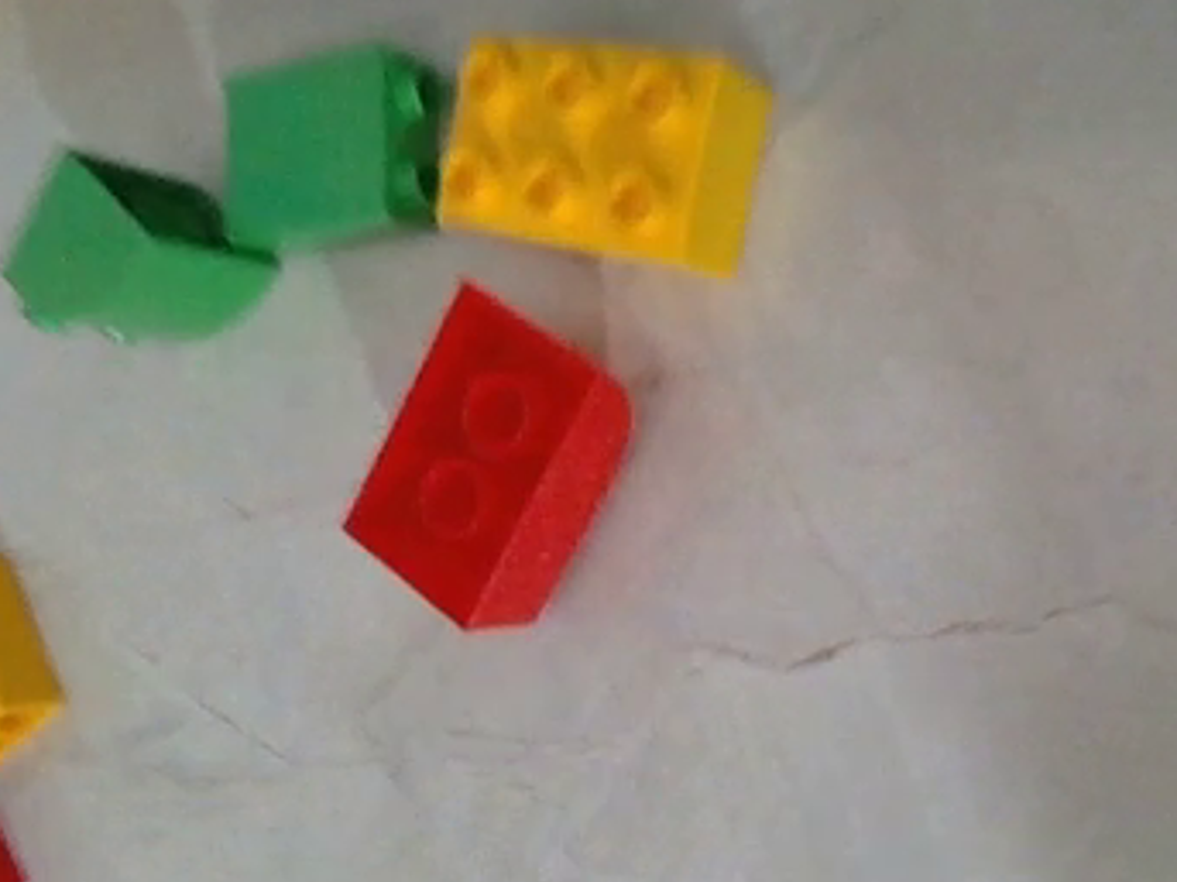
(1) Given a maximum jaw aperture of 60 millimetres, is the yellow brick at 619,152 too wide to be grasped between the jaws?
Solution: no
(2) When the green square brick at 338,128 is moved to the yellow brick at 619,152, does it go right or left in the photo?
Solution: right
